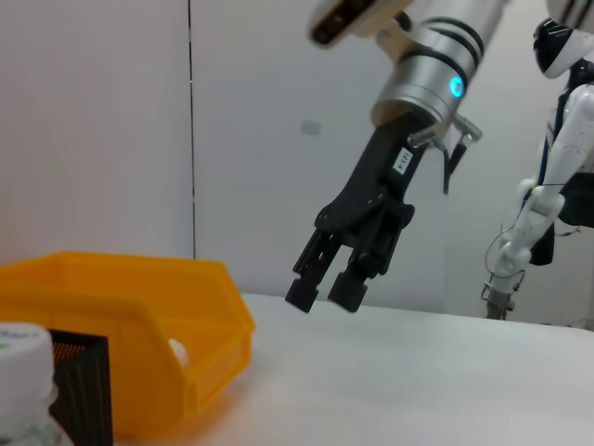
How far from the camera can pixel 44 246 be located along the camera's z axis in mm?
619

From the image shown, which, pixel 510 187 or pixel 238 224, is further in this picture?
pixel 510 187

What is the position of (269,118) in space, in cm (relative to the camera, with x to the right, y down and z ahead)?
(-3.3, -16.5, 87.0)

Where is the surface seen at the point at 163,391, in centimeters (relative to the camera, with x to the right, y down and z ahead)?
(-9.5, 12.5, 42.7)

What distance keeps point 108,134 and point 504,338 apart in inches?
21.73

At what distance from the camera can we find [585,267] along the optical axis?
2.389m

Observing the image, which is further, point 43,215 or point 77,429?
point 43,215

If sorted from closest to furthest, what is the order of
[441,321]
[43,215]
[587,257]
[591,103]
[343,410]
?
[343,410] → [43,215] → [441,321] → [591,103] → [587,257]

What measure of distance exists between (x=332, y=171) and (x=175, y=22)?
0.322m

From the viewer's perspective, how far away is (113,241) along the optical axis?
2.415ft

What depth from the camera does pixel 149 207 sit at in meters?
0.811

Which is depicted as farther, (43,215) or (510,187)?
(510,187)

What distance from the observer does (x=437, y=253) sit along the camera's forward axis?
826 millimetres

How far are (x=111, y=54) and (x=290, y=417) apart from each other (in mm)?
493

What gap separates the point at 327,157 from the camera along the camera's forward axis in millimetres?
853

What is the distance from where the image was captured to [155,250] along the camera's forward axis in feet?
2.729

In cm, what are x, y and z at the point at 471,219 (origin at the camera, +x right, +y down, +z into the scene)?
(79.4, -2.6, 250.6)

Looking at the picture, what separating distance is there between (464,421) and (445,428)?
0.080 ft

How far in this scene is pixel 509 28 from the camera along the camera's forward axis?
2330 millimetres

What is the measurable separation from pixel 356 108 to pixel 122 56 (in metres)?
0.332

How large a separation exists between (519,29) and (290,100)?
1838mm

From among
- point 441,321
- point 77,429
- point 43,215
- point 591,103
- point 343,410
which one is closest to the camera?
point 77,429

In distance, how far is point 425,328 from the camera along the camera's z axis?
28.86 inches
